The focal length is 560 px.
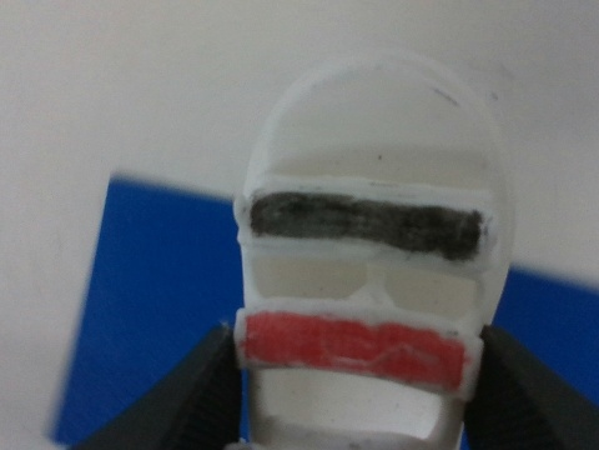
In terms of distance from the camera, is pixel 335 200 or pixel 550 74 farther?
pixel 550 74

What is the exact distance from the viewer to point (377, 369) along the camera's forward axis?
9.2cm

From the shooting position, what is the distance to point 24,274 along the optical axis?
0.190m

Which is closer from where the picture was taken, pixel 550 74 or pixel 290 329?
pixel 290 329

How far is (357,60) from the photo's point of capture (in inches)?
7.24

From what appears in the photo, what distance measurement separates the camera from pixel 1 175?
191 millimetres

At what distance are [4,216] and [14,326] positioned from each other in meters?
0.037

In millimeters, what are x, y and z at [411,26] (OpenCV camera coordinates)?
(36, -64, 183)

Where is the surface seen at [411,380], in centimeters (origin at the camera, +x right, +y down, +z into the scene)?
(1.8, 2.6, 9.2)

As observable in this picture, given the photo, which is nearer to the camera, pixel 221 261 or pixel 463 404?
pixel 463 404

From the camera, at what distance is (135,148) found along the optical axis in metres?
0.188

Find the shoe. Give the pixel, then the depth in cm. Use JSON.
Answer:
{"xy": [372, 261], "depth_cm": 9.6}

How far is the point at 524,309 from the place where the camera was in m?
0.181

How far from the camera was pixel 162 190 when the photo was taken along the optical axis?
0.615 feet

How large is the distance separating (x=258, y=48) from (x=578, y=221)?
0.386 ft

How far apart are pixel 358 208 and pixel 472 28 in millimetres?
116

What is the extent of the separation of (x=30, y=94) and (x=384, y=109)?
0.453 feet

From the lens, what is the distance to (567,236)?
0.180m
